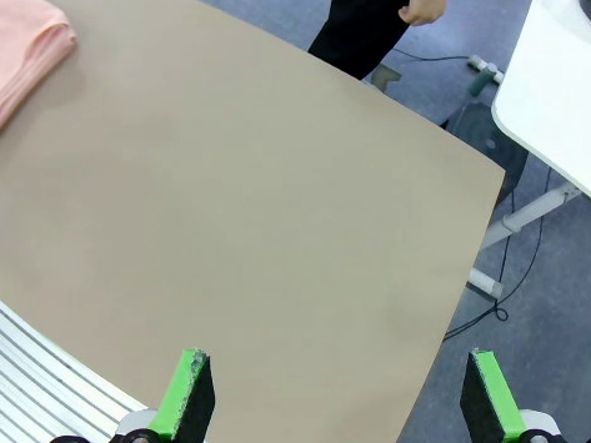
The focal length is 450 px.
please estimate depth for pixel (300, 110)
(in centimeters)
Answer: 70.0cm
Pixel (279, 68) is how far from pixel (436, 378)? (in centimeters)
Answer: 117.4cm
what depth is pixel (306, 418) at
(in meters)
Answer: 0.554m
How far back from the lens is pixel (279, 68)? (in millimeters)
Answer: 720mm
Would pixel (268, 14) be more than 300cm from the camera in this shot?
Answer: no
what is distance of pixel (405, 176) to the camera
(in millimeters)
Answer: 686mm
